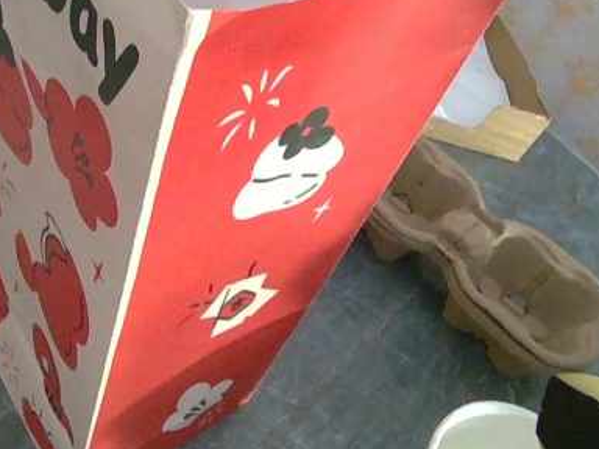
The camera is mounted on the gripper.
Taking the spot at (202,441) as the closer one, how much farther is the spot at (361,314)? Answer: Close to 9.8 centimetres.
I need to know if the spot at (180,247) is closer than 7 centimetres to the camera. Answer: no
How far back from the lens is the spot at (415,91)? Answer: Maybe 18.4 centimetres.
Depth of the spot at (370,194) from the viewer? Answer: Depth: 22.3 centimetres.
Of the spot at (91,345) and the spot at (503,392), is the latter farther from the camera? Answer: yes
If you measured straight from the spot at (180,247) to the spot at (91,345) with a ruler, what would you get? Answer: I get 5.1 centimetres.
